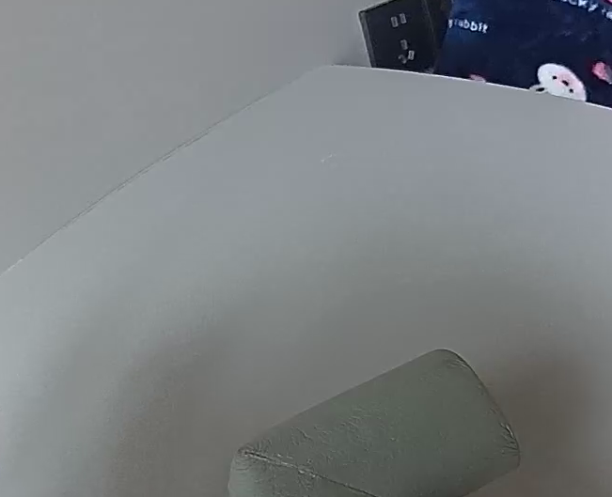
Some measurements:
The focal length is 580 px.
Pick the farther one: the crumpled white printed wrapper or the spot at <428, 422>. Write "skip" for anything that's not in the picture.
skip
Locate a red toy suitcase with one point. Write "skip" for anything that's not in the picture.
skip
